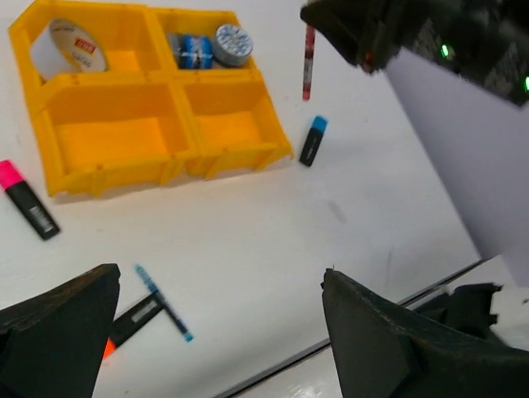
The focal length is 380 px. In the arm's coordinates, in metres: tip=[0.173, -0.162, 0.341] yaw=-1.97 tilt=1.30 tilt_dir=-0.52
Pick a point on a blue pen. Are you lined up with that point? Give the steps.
Blue pen: pixel (141, 272)
Going straight down, the gripper lands at: (116, 346)
Gap right in the picture ≈ 0.020 m
Gap up in the picture ≈ 0.092 m
Picture right, in the arm's axes = (cos(yaw), sin(yaw)) = (cos(-1.97), sin(-1.97)) = (-0.389, -0.921)
Picture up, in the arm's axes = (-sin(yaw), cos(yaw)) = (0.921, -0.389)
Move = gap right · picture right + gap up · picture up = 0.020 · (-0.389, -0.921) + 0.092 · (0.921, -0.389) = (0.077, -0.054) m
New position = tip + move = (0.173, -0.162) + (0.077, -0.054) = (0.250, -0.216) m
Distance to move = √(0.077² + (-0.054)²) = 0.094 m
Lined up (within 0.02 m)? 0.094 ≥ 0.02, so no
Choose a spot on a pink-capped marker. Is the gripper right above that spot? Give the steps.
Pink-capped marker: pixel (8, 176)
Going straight down, the gripper lands at: (116, 346)
Gap right in the picture ≈ -0.147 m
Gap up in the picture ≈ 0.183 m
Picture right, in the arm's axes = (cos(yaw), sin(yaw)) = (cos(-1.97), sin(-1.97)) = (-0.389, -0.921)
Picture up, in the arm's axes = (-sin(yaw), cos(yaw)) = (0.921, -0.389)
Move = gap right · picture right + gap up · picture up = -0.147 · (-0.389, -0.921) + 0.183 · (0.921, -0.389) = (0.226, 0.064) m
New position = tip + move = (0.173, -0.162) + (0.226, 0.064) = (0.399, -0.098) m
Distance to move = √(0.226² + 0.064²) = 0.235 m
Lined up (within 0.02 m)? 0.235 ≥ 0.02, so no
